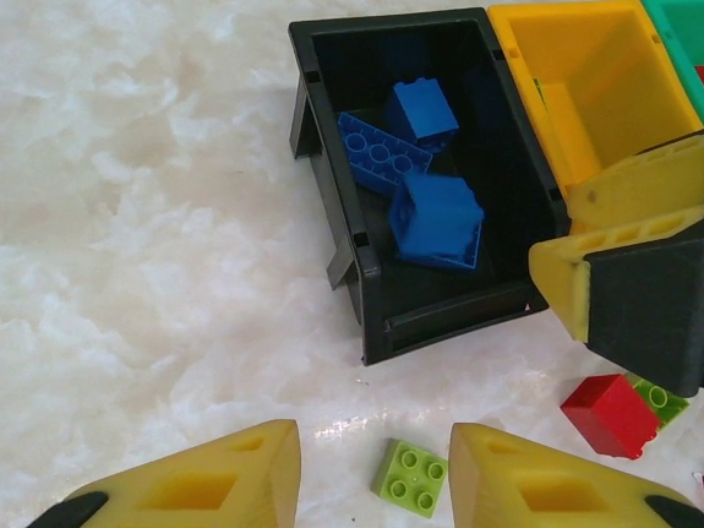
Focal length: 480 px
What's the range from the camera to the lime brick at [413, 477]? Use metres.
0.259 metres
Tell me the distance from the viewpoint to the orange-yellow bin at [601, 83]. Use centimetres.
35.1 centimetres
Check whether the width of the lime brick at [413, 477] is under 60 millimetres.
Yep
